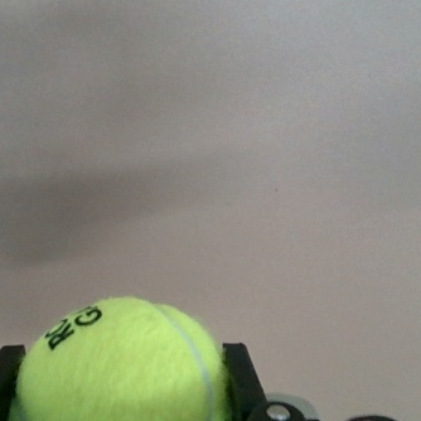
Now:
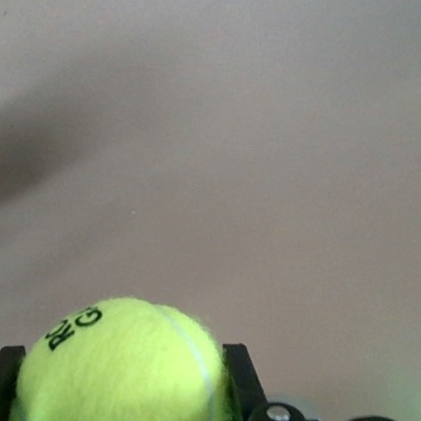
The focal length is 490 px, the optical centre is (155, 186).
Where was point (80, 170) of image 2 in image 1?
out of view
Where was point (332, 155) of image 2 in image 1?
[57, 304]
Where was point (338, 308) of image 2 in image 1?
out of view
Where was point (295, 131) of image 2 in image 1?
[17, 266]
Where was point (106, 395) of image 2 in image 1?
moved
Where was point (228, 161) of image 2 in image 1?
out of view
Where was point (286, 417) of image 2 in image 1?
on the gripper
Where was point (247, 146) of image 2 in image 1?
out of view
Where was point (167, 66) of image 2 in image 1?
out of view
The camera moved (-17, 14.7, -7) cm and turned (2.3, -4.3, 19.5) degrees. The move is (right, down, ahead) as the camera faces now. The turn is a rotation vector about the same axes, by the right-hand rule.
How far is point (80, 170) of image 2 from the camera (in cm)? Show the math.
Match in image 1: out of view, so can't triangulate
Depth by eye ≈ 43.4 cm
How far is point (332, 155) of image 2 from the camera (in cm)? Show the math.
Match in image 1: (57, 304)
Lens distortion: small
Corrected for the turn = (57, 304) rotated by (-2.3, 4.3, -19.5) degrees = (141, 343)
Parallax in x = 141 − 332 = -191 px
Pixels from centre = 141 − 155 = -14 px
Depth = (focal length × move right − pixels from centre × move ahead) / parallax = (490 × (-17) − (-14) × (-7)) / (-191) = (-8330 − 98) / (-191) = -8428 / (-191) = 44.1 cm
